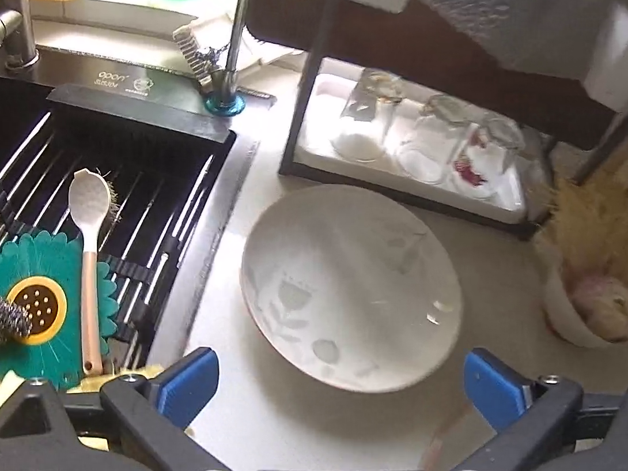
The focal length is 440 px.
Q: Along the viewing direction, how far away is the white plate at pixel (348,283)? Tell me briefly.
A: Along the camera's viewing axis, the white plate at pixel (348,283) is 0.374 m out.
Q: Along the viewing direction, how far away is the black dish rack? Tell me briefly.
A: Along the camera's viewing axis, the black dish rack is 0.429 m out.
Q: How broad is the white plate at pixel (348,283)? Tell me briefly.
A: The width across the white plate at pixel (348,283) works out to 0.184 m.
